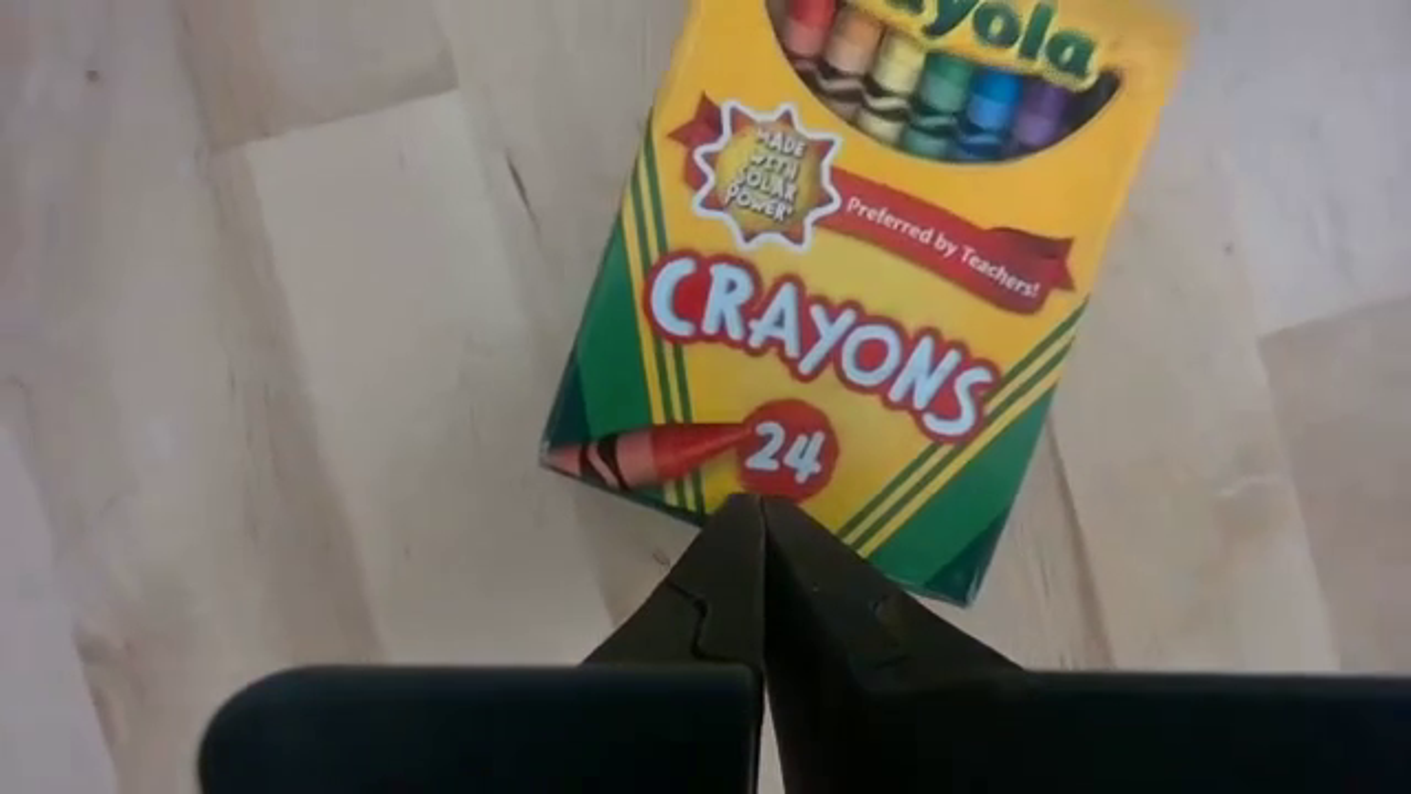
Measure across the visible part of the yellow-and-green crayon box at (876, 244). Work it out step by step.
Physical size ≈ 7.3 cm
Edges: (638, 156), (1076, 319)
Size in pixels = √((1076 − 638)² + (319 − 156)²) = 467 px
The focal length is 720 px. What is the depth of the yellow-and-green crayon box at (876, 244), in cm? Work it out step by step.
Distance = focal length × physical size ÷ size in pixels = 720 × 7.3 ÷ 467 = 11.3 cm
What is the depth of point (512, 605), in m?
0.128
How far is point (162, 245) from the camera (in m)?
0.122
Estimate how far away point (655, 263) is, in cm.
11.0
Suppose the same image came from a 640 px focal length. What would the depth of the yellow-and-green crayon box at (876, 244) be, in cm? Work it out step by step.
Distance = focal length × physical size ÷ size in pixels = 640 × 7.3 ÷ 467 = 10.0 cm
